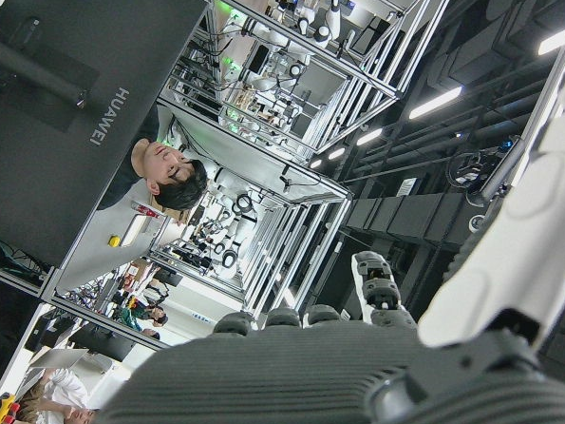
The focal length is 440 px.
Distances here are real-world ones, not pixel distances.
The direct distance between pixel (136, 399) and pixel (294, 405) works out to 3.0 cm.
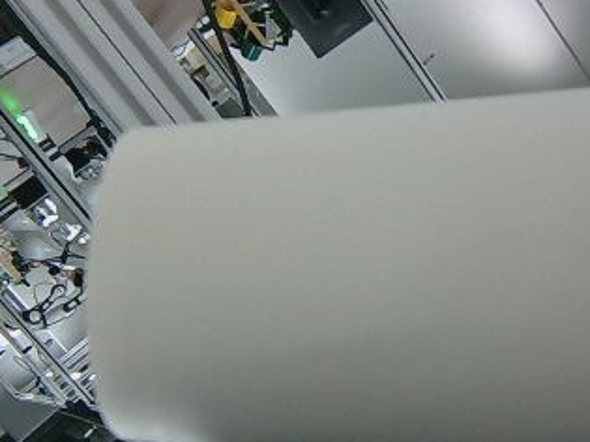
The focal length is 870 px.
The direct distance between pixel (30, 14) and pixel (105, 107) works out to 6.9 cm.
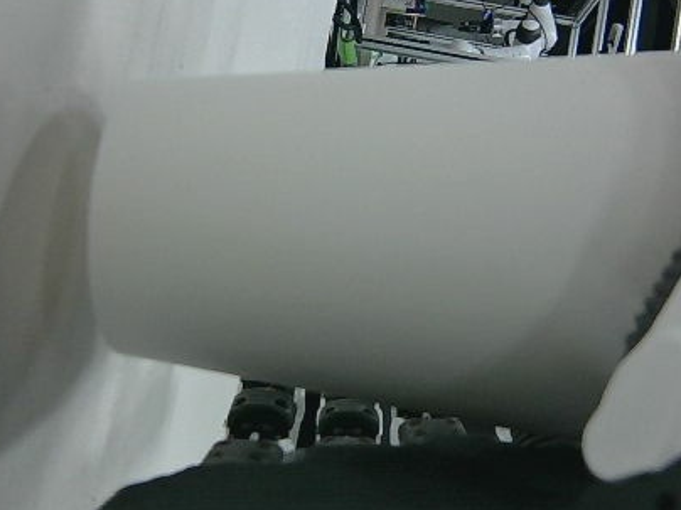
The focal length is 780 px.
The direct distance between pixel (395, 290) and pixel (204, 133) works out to 4.1 cm.
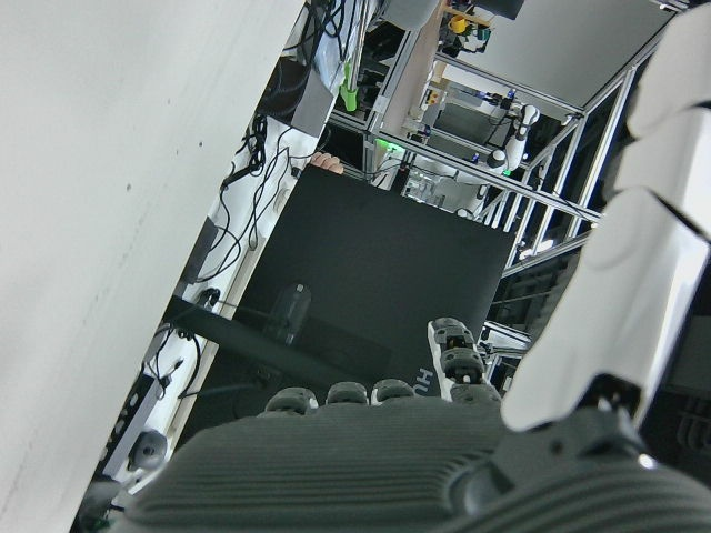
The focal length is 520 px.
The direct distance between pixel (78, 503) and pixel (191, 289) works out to 33.9 cm.
